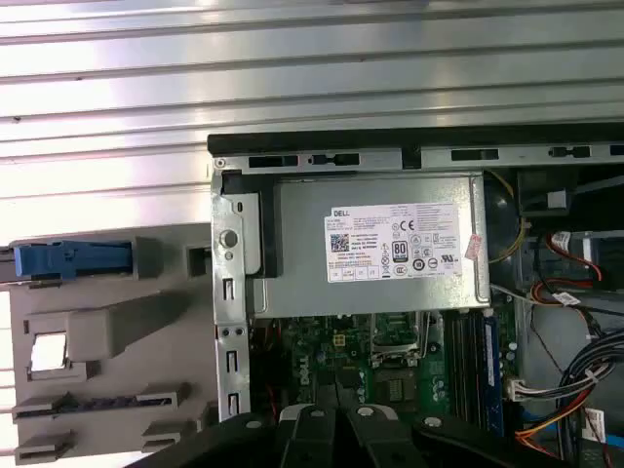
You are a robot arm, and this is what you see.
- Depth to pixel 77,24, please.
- around 384 millimetres
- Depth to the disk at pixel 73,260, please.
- around 249 millimetres
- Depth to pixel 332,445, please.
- around 94 millimetres
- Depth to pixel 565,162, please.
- around 216 millimetres
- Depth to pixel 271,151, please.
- around 212 millimetres
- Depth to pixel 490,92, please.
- around 391 millimetres
